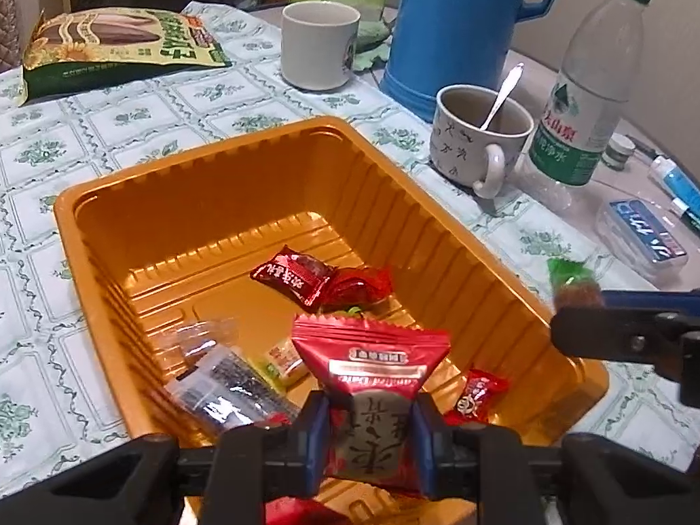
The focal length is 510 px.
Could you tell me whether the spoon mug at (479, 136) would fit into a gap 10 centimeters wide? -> Yes
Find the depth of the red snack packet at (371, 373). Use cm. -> That's 14.2 centimeters.
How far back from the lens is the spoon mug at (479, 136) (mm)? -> It's roughly 382 millimeters from the lens.
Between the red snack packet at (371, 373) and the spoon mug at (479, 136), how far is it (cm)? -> About 29.0 centimeters, straight-line.
